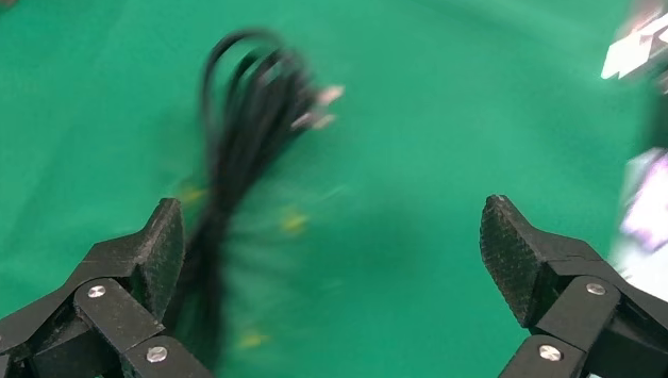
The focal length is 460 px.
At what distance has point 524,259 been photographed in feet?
0.422

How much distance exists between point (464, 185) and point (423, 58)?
0.237ft

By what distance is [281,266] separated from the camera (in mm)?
237

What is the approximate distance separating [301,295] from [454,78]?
140 mm

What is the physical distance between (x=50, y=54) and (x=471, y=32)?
23.4cm

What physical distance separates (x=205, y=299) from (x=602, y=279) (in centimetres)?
18.1

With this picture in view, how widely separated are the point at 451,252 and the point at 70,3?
25.0 cm

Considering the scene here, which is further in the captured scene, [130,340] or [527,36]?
[527,36]

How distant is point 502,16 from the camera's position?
0.850 ft

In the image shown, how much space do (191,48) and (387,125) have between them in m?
0.115

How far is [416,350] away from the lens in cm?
23.3

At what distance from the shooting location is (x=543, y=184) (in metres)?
0.246

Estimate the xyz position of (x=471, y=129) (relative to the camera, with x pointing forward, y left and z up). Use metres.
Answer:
(0.248, -0.072, 0.031)

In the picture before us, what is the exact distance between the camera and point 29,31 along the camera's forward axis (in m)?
0.249

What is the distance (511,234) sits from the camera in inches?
5.39

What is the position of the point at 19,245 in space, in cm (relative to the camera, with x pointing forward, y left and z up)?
(23.4, 16.7, -3.0)

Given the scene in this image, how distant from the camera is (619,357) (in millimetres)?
106

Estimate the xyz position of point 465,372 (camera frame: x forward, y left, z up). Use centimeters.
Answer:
(23.2, -6.4, -9.0)

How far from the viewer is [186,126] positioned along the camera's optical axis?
24.4cm

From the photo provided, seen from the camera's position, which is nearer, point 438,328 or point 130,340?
point 130,340

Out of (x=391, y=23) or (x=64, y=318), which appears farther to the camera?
(x=391, y=23)
